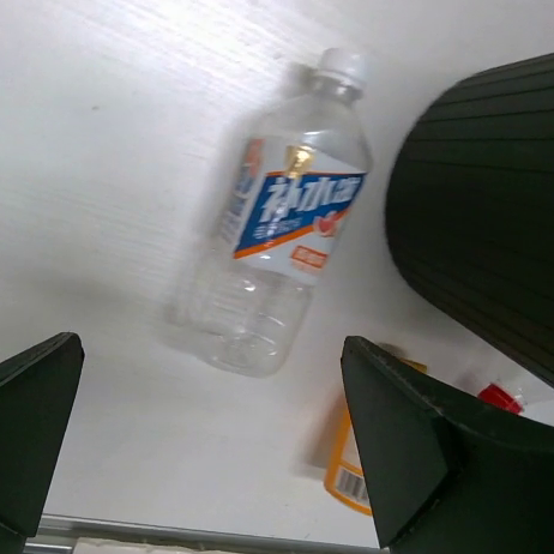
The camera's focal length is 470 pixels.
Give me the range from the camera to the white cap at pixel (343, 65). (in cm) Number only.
25.9
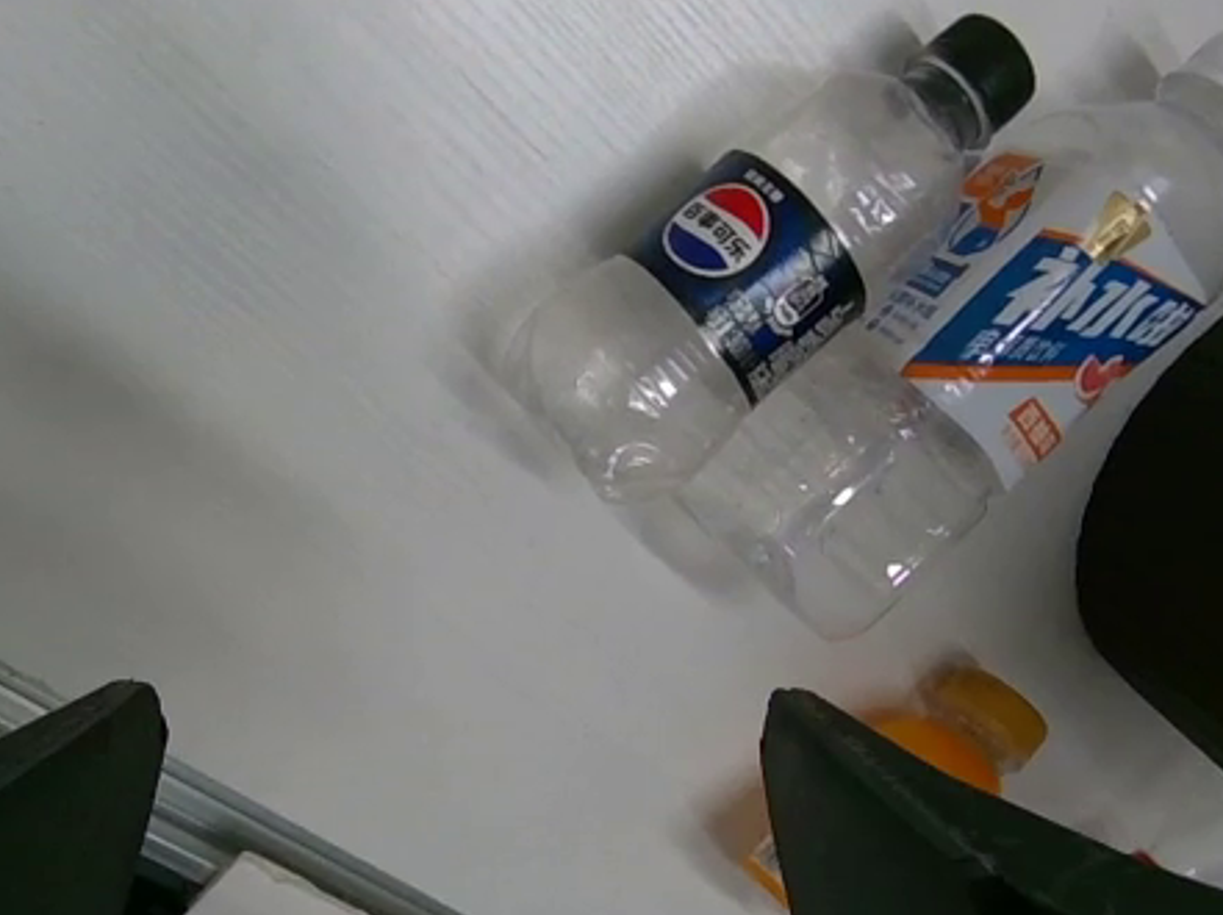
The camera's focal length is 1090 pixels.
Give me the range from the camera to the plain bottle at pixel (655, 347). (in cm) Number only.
27.6
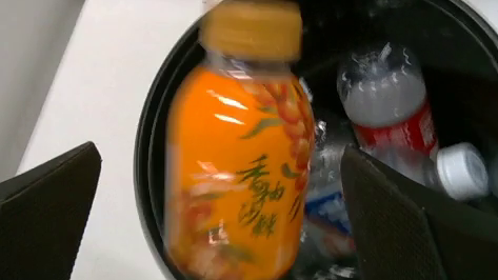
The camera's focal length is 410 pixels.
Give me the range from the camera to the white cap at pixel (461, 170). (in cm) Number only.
25.6
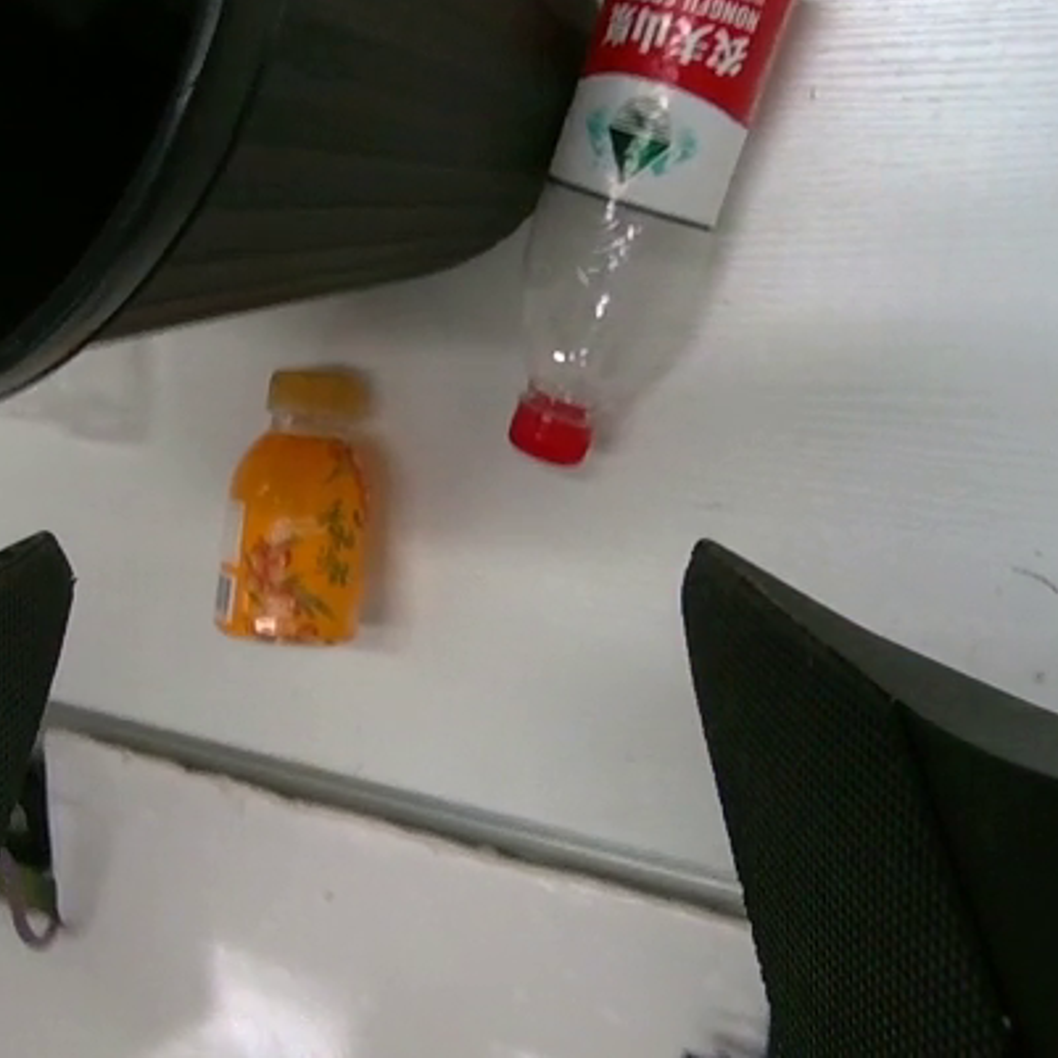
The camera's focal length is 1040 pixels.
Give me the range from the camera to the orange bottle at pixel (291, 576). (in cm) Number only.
43.1
